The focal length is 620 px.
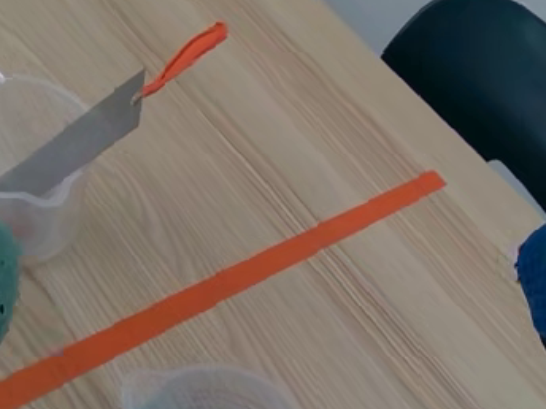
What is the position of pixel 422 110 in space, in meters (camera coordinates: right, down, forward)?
(0.149, -0.094, 0.610)

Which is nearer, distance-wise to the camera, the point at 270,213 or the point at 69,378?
the point at 69,378

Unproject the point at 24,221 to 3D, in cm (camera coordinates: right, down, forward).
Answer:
(-13.2, 0.9, 34.2)

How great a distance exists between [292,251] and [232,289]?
0.193 feet

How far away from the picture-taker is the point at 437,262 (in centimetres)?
49.1

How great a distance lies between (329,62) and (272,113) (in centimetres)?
10.7

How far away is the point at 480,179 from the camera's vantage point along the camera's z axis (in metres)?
0.57

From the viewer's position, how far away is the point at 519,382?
1.437 feet

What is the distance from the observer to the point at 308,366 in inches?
15.95

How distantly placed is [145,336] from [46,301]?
63mm

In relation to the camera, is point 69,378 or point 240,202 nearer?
point 69,378

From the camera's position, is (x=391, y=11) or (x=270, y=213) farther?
(x=391, y=11)

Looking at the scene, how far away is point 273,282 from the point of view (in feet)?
1.44

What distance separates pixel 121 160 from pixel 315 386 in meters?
0.22

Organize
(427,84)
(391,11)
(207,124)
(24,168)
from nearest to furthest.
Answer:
(24,168), (207,124), (427,84), (391,11)

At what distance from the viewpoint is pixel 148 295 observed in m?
0.41

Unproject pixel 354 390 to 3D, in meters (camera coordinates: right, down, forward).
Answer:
(0.054, 0.123, 0.402)

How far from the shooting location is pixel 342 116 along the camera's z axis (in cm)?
57.0

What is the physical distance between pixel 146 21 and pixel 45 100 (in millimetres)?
221

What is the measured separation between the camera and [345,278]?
45.7 centimetres

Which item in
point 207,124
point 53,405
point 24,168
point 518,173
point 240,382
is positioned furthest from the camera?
point 518,173

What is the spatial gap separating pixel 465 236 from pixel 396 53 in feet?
0.92

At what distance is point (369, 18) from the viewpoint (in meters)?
1.31
